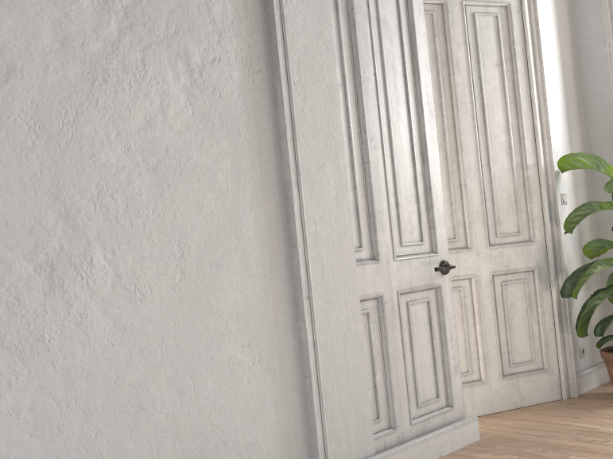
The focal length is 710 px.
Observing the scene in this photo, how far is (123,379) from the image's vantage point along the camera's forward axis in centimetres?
254

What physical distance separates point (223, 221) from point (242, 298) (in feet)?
1.08

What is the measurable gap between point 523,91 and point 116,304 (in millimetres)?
3251

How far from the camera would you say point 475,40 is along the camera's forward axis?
462 centimetres

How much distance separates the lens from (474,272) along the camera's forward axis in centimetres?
448

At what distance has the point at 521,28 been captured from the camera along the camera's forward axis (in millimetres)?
4726

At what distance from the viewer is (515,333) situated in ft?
15.0

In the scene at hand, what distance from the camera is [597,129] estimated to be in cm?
511

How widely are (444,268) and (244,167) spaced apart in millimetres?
1351

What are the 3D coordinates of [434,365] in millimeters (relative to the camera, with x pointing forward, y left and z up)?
(3807, -698, -744)

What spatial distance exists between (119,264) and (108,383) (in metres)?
0.42

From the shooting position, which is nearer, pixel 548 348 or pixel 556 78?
pixel 548 348

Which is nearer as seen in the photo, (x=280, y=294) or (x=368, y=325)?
(x=280, y=294)

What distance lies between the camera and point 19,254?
234 cm

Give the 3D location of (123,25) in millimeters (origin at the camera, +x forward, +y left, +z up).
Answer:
(2685, 684, 766)

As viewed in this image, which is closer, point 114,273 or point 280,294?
point 114,273

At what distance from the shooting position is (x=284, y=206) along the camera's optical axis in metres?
3.13

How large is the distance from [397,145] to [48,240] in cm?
199

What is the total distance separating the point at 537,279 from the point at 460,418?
4.07ft

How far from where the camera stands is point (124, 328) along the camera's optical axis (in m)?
2.56

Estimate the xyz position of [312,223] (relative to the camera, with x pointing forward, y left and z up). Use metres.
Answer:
(3.24, -0.03, 0.03)

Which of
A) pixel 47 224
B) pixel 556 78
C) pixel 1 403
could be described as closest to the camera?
pixel 1 403

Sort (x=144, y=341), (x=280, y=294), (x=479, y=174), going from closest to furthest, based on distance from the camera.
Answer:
1. (x=144, y=341)
2. (x=280, y=294)
3. (x=479, y=174)
